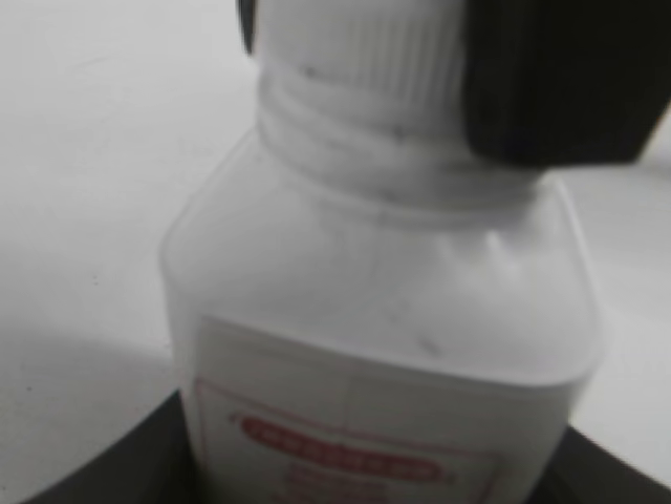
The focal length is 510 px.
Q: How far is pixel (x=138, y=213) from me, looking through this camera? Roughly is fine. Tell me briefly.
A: The range from the camera to pixel (x=138, y=213) is 217mm.
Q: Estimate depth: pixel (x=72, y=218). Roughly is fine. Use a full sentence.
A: Seen from the camera, pixel (x=72, y=218) lies at a depth of 209mm.
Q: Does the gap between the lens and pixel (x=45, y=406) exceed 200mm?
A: nope
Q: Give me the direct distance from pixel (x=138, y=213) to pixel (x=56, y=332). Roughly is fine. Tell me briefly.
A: As the crow flies, pixel (x=138, y=213) to pixel (x=56, y=332) is 68mm.
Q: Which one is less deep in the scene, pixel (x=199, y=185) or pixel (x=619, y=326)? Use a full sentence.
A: Of pixel (x=199, y=185) and pixel (x=619, y=326), the camera is closer to pixel (x=619, y=326).
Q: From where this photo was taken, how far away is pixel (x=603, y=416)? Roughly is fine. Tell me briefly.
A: The picture puts pixel (x=603, y=416) at a depth of 160mm.
